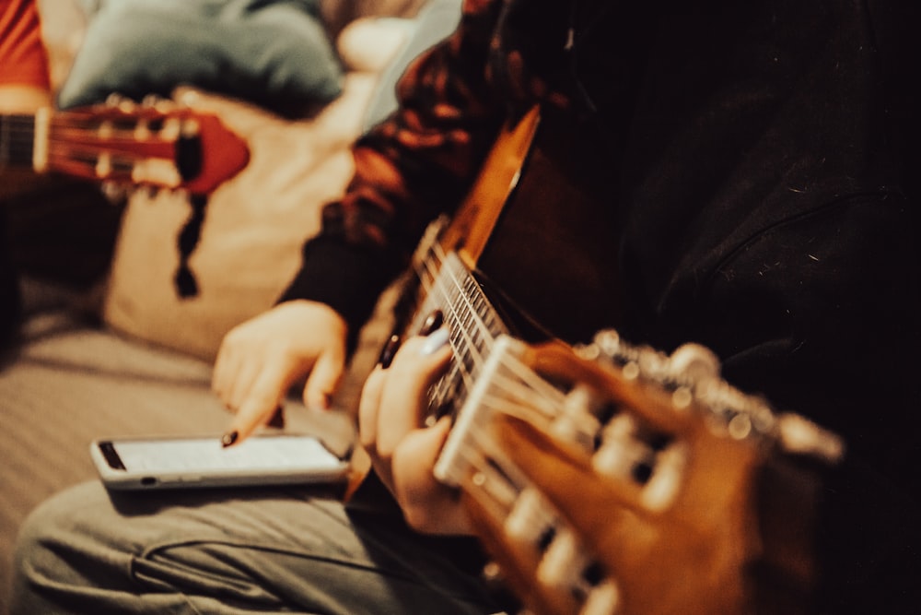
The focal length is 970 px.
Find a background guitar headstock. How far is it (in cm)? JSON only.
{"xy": [139, 145], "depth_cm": 77.3}
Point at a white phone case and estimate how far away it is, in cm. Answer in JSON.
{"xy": [215, 462], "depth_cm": 60.6}
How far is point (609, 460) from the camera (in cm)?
33.4
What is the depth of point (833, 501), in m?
0.440
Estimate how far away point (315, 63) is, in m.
0.932
